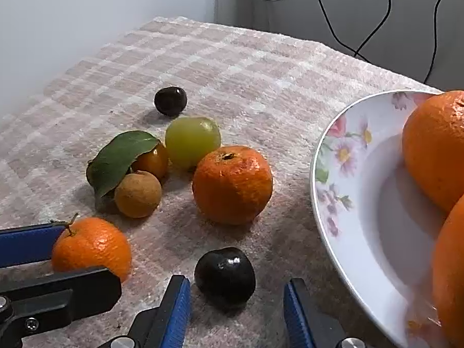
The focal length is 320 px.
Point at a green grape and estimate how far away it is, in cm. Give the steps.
Location: (190, 136)
Endpoints: (165, 143), (220, 143)
Span in the image = 220 - 165 = 55 px
Physical span: about 3.2 cm
Depth = focal length * physical span / span in the image = 320 * 3.2 / 55 = 18.6 cm
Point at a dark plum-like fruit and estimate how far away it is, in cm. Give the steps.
Location: (224, 274)
Endpoints: (207, 252), (245, 302)
Span in the image = sqrt((245 - 207)^2 + (302 - 252)^2) = 63 px
Physical span: about 2.6 cm
Depth = focal length * physical span / span in the image = 320 * 2.6 / 63 = 13.2 cm
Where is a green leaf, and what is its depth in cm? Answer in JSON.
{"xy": [108, 168], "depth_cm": 16.2}
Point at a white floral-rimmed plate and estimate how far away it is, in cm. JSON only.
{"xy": [377, 226], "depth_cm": 14.2}
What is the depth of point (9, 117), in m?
0.261
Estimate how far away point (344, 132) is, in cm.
15.3
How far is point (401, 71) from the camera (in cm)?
47.2
